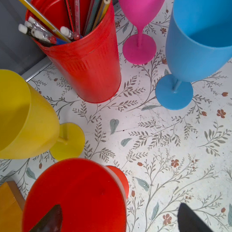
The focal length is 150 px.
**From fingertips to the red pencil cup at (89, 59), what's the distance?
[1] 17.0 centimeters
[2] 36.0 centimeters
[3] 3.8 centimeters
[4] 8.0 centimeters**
[1]

